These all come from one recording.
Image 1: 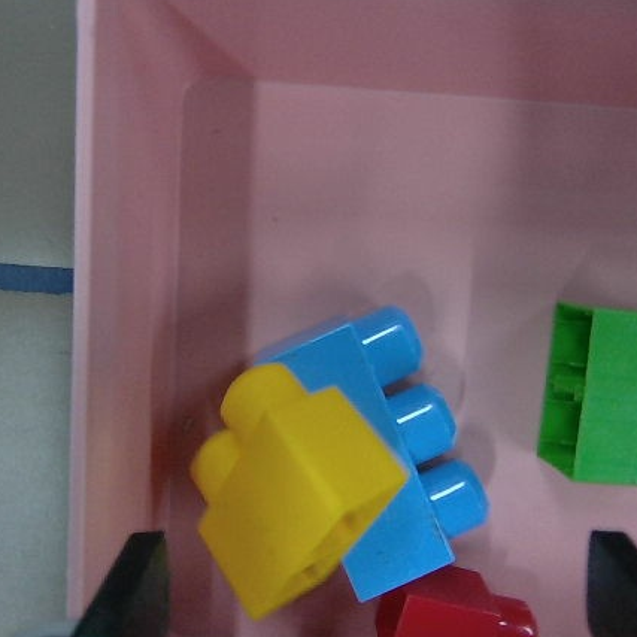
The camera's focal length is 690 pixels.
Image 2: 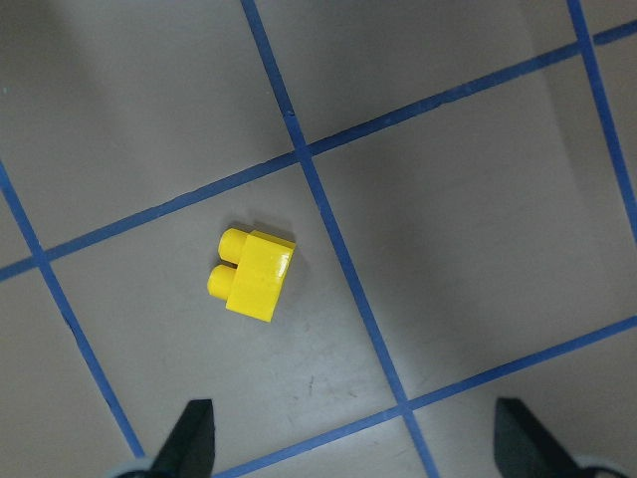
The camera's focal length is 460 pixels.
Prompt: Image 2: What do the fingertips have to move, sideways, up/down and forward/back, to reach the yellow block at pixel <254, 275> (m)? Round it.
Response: left: 0.07; up: 0.01; forward: 0.20

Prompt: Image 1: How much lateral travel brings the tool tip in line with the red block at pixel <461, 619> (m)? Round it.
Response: right: 0.04

